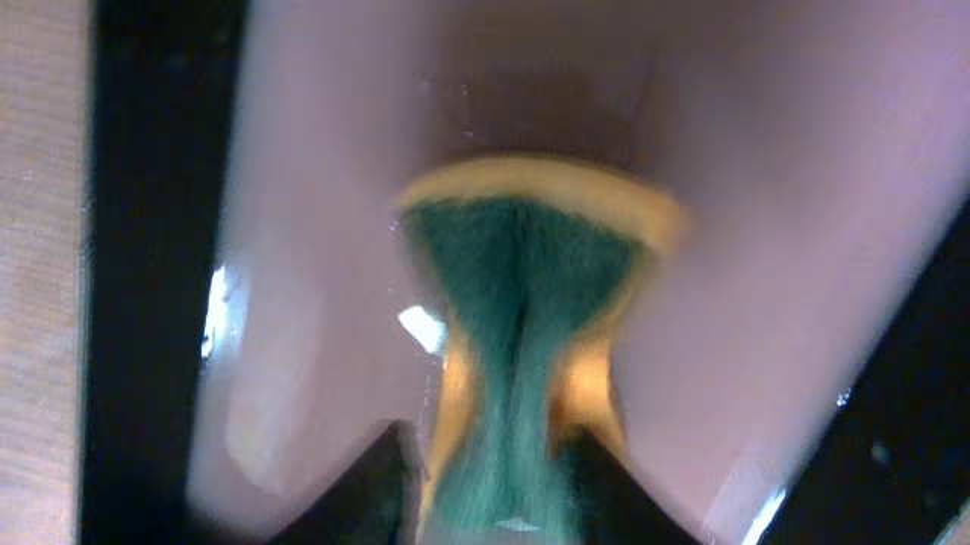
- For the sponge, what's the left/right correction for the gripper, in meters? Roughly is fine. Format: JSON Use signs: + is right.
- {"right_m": 0.01}
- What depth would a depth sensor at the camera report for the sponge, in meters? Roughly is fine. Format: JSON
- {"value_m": 0.09}
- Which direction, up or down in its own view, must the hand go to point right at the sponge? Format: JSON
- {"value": "up"}
